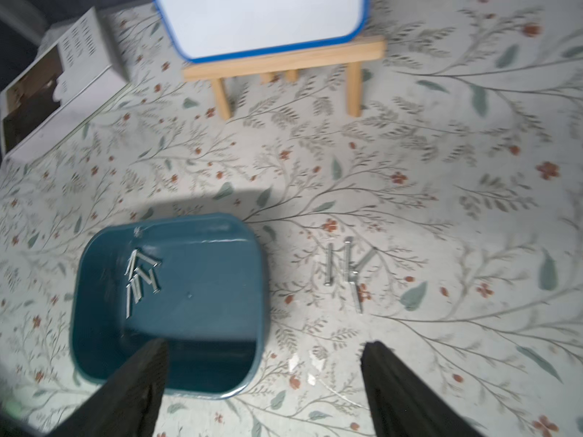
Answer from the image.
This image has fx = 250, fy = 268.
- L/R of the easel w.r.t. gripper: right
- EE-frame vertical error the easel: up by 11.4 cm
